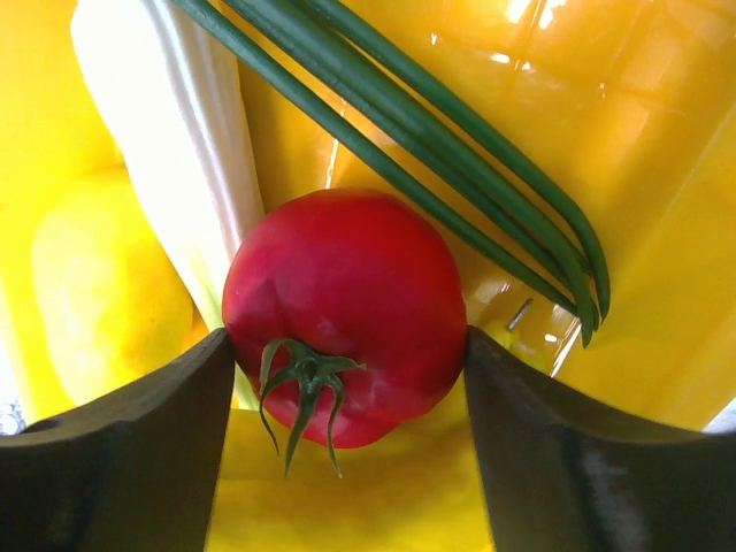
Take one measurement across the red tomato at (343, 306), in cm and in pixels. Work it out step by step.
Physical span ~ 7.0 cm
Edge pixels: (287, 202), (406, 420)
Span in pixels = sqrt((406 - 287)**2 + (420 - 202)**2) = 248 px
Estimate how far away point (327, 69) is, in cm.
12.1
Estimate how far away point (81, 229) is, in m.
0.171
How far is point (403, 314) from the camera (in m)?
0.115
